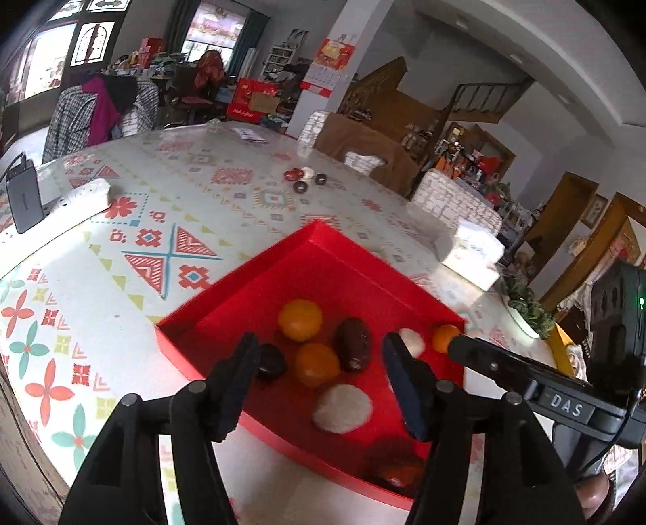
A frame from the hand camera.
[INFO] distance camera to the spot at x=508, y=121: 299.4 cm
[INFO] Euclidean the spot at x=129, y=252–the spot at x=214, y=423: 21.8 cm
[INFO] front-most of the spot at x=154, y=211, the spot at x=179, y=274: the spot at x=179, y=274
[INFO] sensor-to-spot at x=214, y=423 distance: 6.3 cm
